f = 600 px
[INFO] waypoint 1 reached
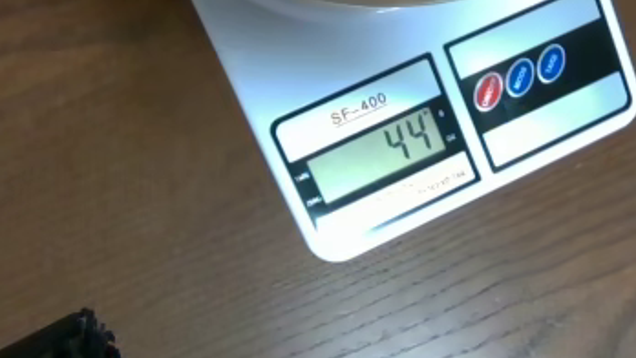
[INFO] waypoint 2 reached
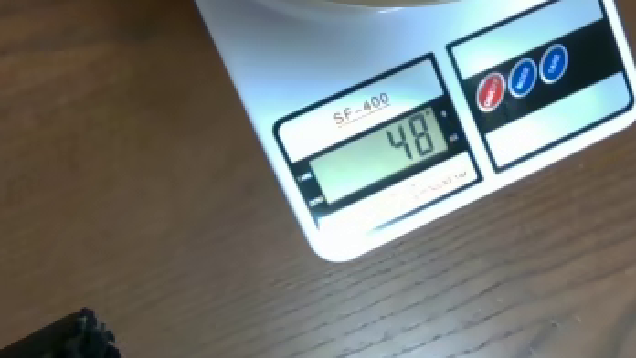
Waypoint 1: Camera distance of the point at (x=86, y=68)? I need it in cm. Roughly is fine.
24
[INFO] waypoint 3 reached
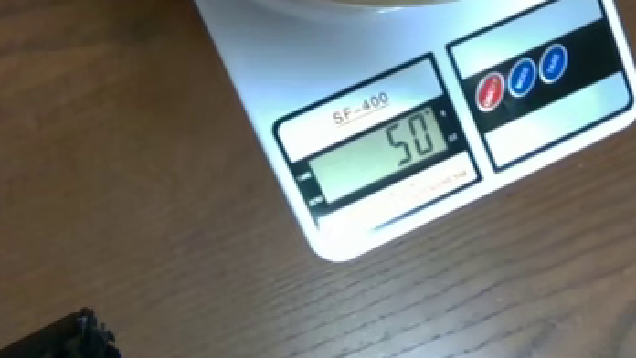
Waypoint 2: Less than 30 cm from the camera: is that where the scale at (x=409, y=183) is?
Yes
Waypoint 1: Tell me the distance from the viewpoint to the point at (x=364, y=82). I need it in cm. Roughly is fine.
23
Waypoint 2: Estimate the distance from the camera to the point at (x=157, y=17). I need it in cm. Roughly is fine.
24
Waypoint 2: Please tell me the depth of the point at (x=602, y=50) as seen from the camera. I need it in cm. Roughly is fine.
23
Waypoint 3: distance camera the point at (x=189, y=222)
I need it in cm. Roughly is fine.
25
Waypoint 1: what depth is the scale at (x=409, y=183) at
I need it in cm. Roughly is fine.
23
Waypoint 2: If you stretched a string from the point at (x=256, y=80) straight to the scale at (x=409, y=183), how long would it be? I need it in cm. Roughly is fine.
7
